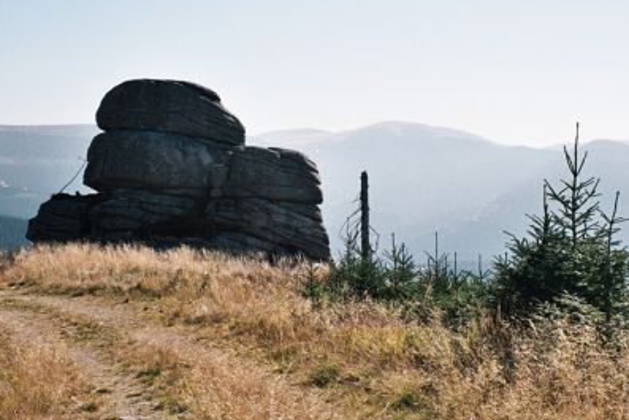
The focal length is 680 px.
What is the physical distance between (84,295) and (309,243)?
1759 cm

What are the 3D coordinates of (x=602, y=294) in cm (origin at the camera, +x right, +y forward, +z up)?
(509, 1165, -149)

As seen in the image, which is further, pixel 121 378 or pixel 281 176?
pixel 281 176

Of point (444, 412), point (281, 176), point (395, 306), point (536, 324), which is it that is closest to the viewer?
point (444, 412)

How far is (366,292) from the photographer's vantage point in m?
17.7

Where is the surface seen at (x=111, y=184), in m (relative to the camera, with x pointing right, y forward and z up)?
(-10.82, 37.70, 1.37)

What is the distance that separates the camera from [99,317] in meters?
17.6

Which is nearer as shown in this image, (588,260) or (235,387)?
(235,387)

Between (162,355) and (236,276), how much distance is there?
978 centimetres

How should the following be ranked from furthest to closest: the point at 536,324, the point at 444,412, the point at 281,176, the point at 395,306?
the point at 281,176 → the point at 395,306 → the point at 536,324 → the point at 444,412

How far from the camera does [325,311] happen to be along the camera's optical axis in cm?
1544

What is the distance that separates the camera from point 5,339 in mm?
14644

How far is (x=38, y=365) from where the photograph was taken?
38.3 ft

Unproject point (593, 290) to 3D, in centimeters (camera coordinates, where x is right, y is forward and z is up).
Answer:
(491, 1165, -143)

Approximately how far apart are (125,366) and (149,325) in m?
3.99

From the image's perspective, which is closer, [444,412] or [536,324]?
[444,412]

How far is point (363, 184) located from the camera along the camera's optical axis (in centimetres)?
3533

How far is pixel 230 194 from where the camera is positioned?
3768 cm

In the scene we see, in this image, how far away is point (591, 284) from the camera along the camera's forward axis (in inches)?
462

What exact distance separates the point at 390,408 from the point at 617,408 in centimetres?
341

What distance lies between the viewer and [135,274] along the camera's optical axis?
23125mm

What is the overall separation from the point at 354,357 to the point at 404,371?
1.76 metres

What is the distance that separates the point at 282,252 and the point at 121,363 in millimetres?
23807
